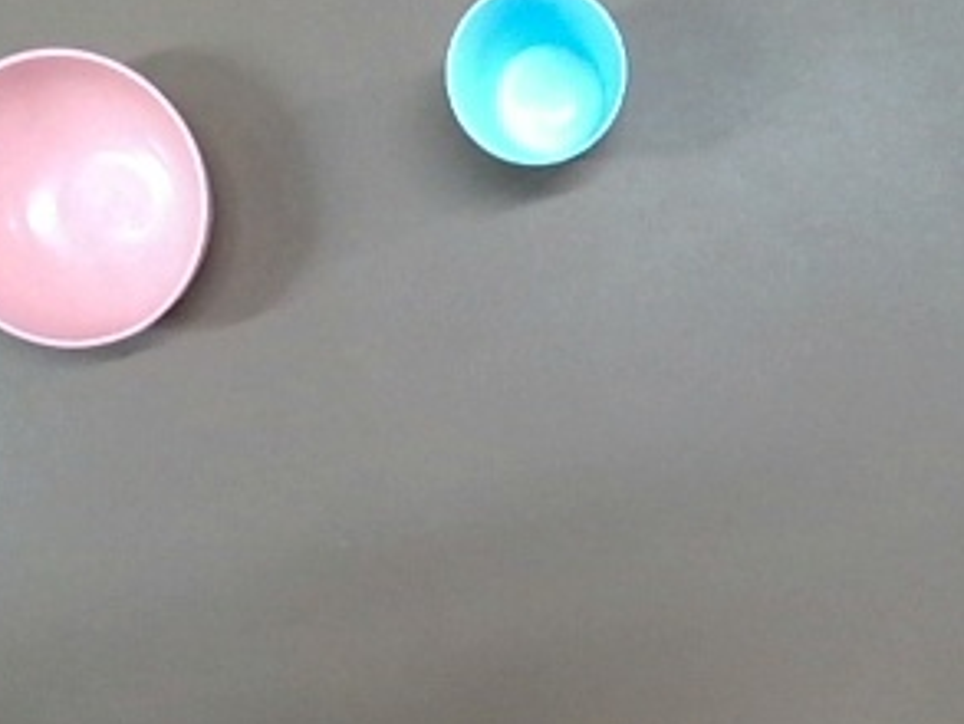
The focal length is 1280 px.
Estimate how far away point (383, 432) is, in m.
0.647
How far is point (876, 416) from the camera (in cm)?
63.3
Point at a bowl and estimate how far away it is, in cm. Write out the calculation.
Position in the image: (67, 185)
Opposite edges: (65, 51), (65, 347)
Size in the image = 347 − 51 = 296 px
True size ≈ 13.9 cm
Depth = focal length × true size ÷ size in the image = 1280 × 13.9 ÷ 296 = 60.1 cm
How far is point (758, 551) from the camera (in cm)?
64.7
